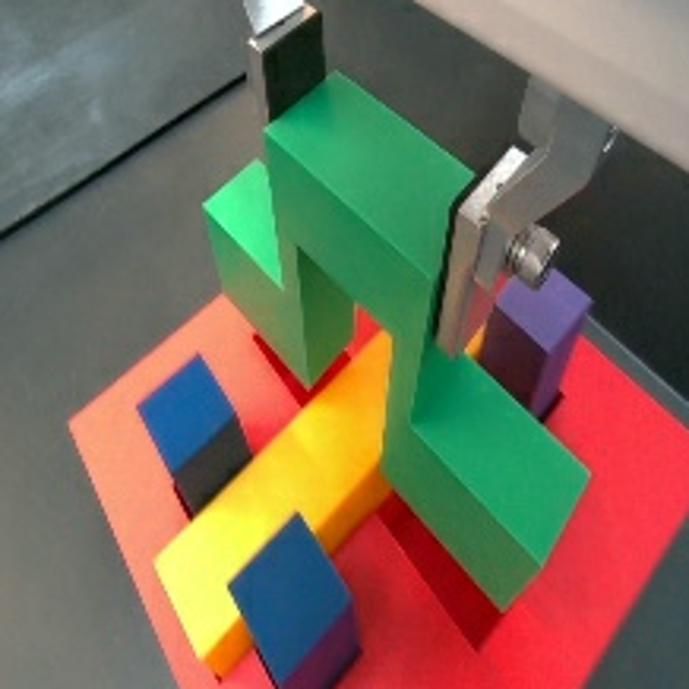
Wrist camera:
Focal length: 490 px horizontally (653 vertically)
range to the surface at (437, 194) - 13.2cm
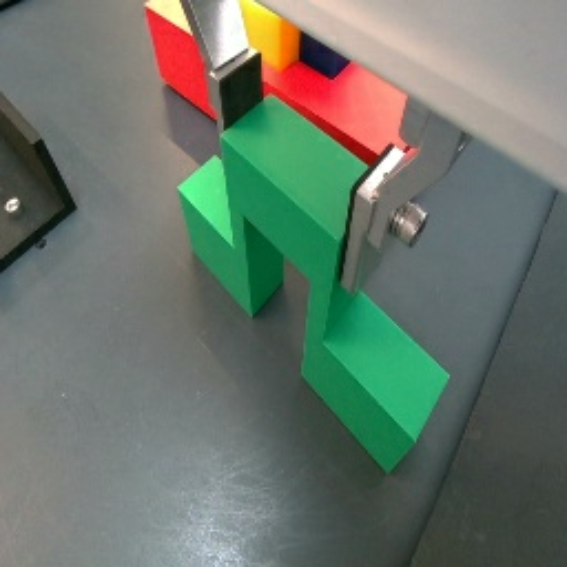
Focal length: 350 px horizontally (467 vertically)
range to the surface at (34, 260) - 23.6cm
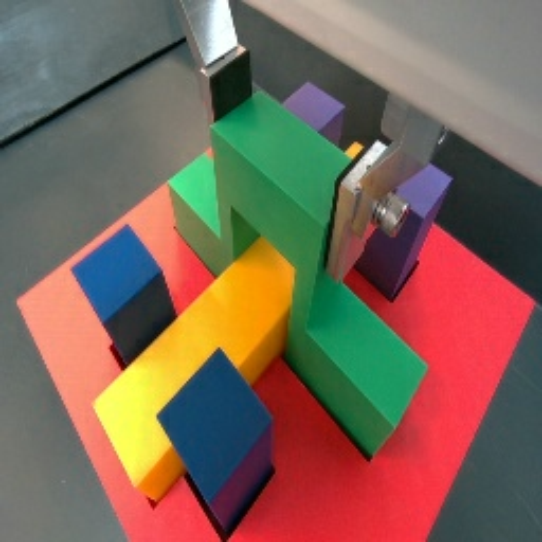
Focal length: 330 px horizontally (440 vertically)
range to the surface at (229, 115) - 14.8cm
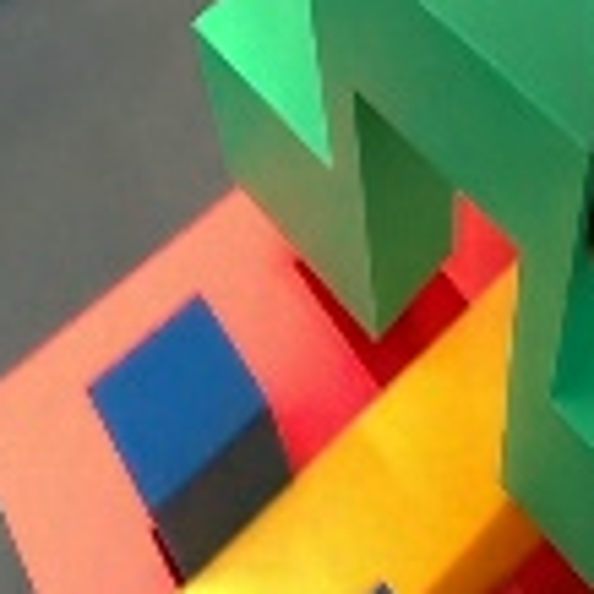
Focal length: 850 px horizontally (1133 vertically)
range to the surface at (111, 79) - 40.7cm
